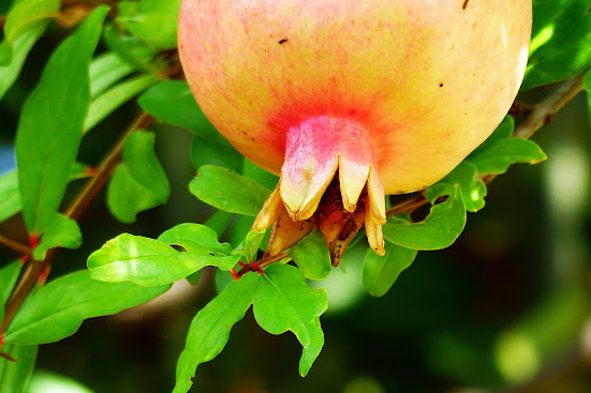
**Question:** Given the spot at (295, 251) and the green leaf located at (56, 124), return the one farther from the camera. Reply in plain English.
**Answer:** The green leaf located at (56, 124), by depth.

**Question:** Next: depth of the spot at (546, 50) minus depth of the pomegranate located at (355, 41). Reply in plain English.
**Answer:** I'd say 5.4 cm.

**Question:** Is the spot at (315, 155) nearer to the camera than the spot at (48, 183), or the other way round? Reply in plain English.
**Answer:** It looks like the spot at (315, 155) is nearer.

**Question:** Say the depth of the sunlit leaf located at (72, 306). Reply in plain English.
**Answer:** 33.5 cm.

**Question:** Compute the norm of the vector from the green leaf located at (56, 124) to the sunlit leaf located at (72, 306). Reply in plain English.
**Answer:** Estimated: 5.1 cm.

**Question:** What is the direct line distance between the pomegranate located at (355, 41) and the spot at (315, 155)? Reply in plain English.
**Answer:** Close to 2.6 cm.

